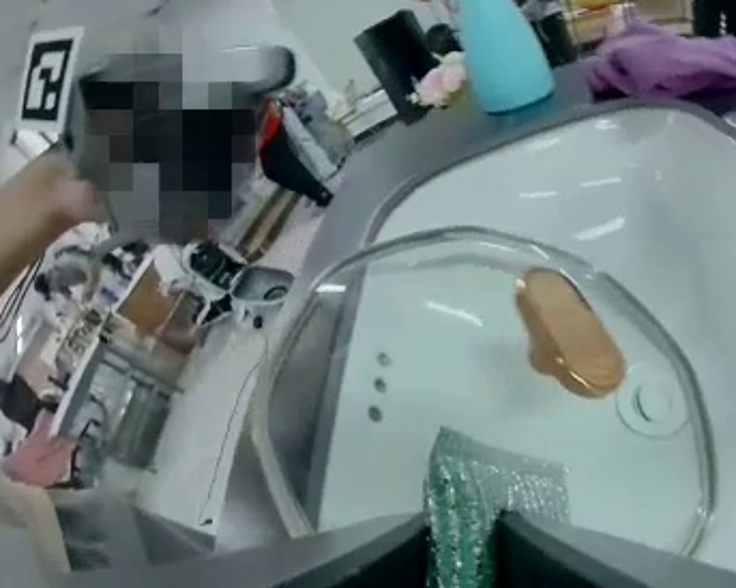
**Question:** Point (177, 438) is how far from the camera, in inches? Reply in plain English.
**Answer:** The distance between the lens and point (177, 438) is 88.4in.

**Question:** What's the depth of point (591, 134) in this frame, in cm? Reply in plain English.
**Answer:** Seen from the camera, point (591, 134) lies at a depth of 22.5cm.

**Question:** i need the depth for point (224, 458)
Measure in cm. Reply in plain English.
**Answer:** Point (224, 458) appears at a camera distance of 172.9cm.

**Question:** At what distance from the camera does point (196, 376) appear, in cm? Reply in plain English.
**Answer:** The distance from the camera to point (196, 376) is 260.1cm.

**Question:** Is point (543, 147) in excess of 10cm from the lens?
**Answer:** Yes

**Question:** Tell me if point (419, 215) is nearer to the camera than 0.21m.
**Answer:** No

